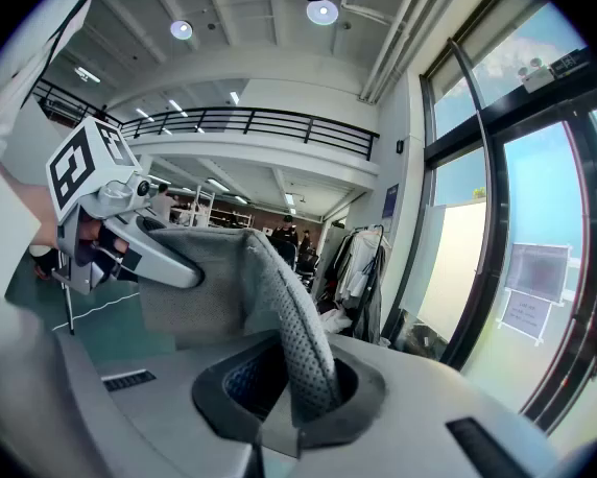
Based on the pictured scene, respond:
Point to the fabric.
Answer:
[291,334]

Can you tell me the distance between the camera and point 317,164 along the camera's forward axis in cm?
270.5

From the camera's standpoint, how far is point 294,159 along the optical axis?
2.700m

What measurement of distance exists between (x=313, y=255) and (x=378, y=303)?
334.9 centimetres

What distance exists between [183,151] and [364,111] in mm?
3945

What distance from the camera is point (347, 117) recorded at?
9.100ft

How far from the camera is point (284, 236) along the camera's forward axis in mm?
3203

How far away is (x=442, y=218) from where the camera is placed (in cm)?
139.3

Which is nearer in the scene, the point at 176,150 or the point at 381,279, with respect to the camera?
the point at 381,279

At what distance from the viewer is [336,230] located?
123.75 inches

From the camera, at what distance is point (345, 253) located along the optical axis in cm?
194.4

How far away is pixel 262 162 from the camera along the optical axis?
270.6 cm

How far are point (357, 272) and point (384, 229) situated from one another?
31.08 inches

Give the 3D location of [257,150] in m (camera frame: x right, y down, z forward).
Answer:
(-0.757, -1.646, 2.683)

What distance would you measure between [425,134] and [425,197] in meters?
1.039

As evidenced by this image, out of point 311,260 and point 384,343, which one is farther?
point 311,260

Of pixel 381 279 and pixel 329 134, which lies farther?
pixel 329 134

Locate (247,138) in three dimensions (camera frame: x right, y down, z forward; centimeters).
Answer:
(-93.4, -189.2, 261.0)
